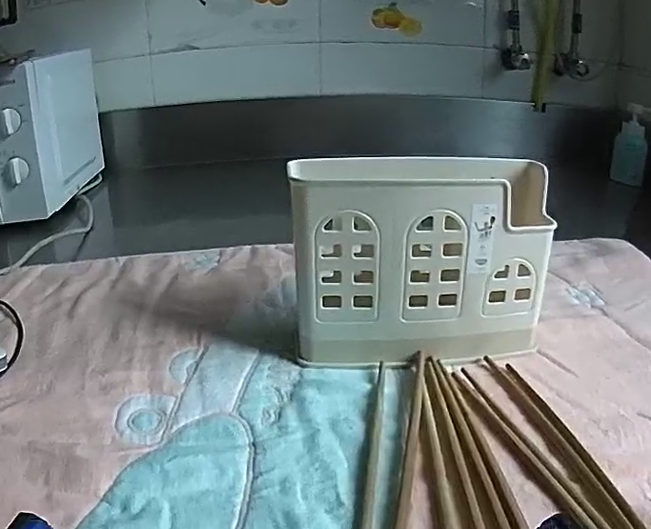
distance from camera to pixel (562, 44)?
[A] 55 centimetres [B] 111 centimetres [C] 223 centimetres [D] 447 centimetres
Answer:
[B]
Compared with pixel (494, 242), is pixel (35, 510) farther from the camera?
[A] No [B] Yes
Answer:
[A]
If I drew a straight line from pixel (337, 434) to pixel (494, 242), how long would it be?
[A] 17 centimetres [B] 10 centimetres
Answer:
[A]
How far is pixel (4, 523) from me, looking through this camera?
[A] 60 centimetres [B] 13 centimetres [C] 130 centimetres [D] 28 centimetres
Answer:
[D]
How long would a straight line from pixel (498, 503) to pixel (4, 523) be?
[A] 60 centimetres [B] 14 centimetres [C] 29 centimetres [D] 127 centimetres
Answer:
[C]
